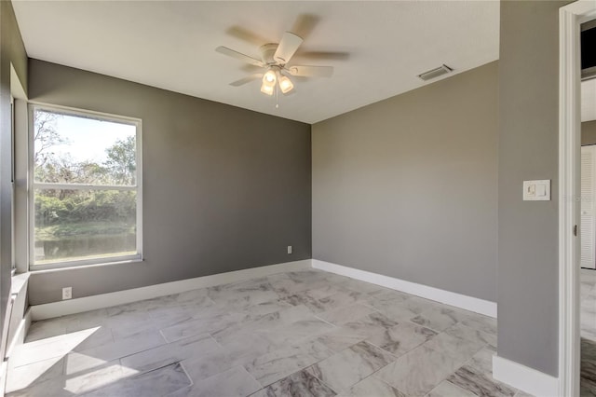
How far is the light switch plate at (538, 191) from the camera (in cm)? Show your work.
Edge pixels: (522, 190), (550, 190)
Physical span ~ 17.1 cm
Span in the image = 550 - 522 = 28 px
Focal length ~ 280 px
Depth = focal length * physical span / span in the image = 280 * 17.1 / 28 = 171.0 cm
